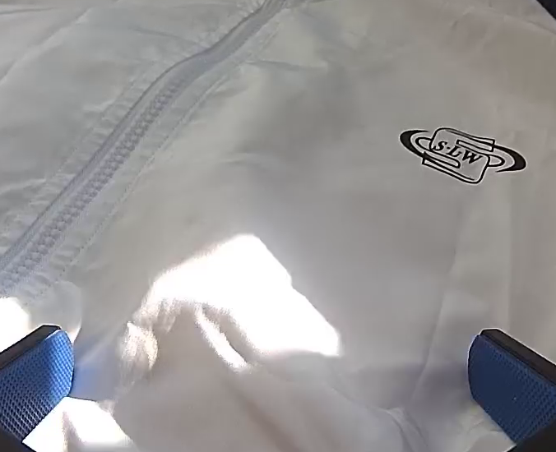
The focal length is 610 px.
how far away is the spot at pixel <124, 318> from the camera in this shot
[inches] 6.0 in.
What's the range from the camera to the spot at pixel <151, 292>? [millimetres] 156 mm.
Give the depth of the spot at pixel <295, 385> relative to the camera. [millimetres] 132 mm.
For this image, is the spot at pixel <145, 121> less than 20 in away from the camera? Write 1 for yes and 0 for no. 1
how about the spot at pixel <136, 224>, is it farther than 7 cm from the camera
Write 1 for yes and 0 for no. 1
